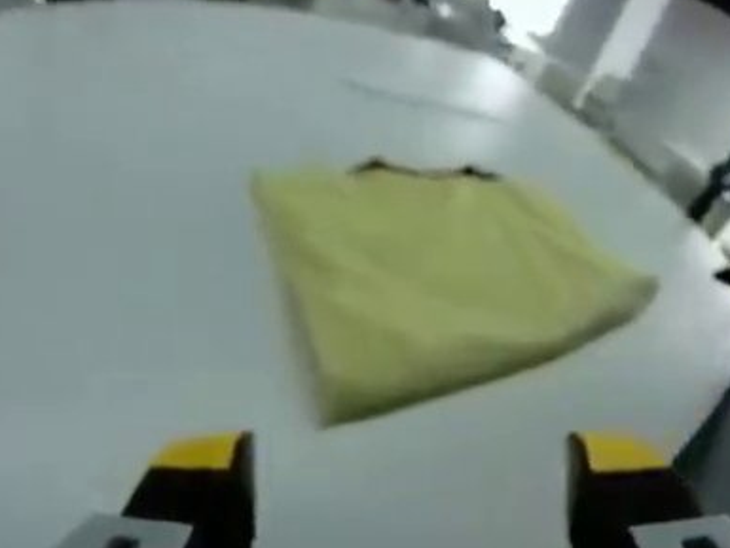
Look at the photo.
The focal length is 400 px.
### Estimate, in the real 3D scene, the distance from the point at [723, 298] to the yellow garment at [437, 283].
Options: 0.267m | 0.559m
0.559m

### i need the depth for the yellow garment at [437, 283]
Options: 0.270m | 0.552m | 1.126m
0.270m

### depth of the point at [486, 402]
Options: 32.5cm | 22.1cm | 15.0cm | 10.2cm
22.1cm

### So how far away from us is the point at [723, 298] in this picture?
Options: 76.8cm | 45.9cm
45.9cm

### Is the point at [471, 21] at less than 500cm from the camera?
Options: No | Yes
Yes

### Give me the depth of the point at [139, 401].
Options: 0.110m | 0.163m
0.163m

